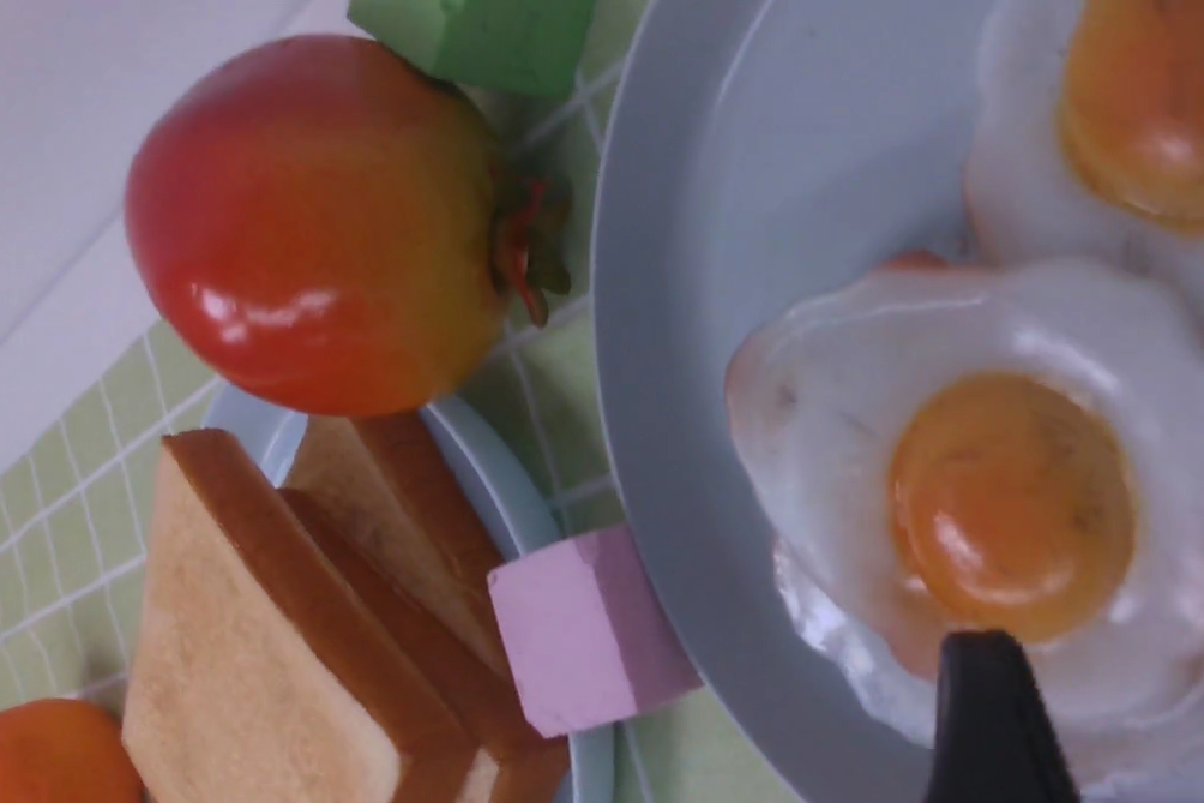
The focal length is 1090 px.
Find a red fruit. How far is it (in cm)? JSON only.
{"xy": [317, 175], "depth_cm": 20.0}
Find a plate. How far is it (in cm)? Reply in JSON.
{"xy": [263, 424], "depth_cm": 32.3}
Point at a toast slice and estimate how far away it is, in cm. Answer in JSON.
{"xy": [300, 745], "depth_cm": 24.8}
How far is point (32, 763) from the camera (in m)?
0.424
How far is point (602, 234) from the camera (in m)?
0.210
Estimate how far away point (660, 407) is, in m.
0.218
